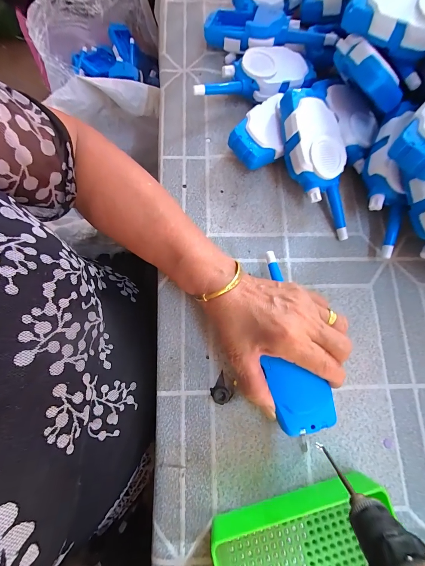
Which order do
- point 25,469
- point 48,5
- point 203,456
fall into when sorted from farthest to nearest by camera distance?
point 48,5 → point 203,456 → point 25,469

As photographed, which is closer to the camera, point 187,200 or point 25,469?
point 25,469

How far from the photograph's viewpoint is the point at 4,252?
14.8 centimetres

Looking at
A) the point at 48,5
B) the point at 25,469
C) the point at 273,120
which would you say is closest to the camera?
the point at 25,469

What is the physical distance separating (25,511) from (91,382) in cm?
7.4

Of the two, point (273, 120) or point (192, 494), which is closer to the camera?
point (192, 494)

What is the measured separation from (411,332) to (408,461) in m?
0.121

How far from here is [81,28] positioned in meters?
0.477

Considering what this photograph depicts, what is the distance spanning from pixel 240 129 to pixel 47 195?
0.204 m

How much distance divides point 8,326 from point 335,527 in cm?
29.8

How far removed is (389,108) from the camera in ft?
0.811

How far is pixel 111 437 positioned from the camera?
0.212 meters

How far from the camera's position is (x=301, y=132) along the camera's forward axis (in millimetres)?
248

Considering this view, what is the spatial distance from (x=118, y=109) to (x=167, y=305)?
0.399 m

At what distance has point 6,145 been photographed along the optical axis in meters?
0.179

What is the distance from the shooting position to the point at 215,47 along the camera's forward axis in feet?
1.065

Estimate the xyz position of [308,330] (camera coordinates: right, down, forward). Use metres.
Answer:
(0.075, 0.037, 0.194)

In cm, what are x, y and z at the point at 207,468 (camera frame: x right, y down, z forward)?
(-0.4, 17.3, 23.2)

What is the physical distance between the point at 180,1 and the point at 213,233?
0.356 metres

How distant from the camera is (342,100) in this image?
272 millimetres

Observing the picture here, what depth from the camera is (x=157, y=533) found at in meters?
0.220

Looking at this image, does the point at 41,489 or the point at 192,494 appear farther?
the point at 192,494

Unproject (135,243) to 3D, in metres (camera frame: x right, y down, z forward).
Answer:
(-0.076, -0.039, 0.246)
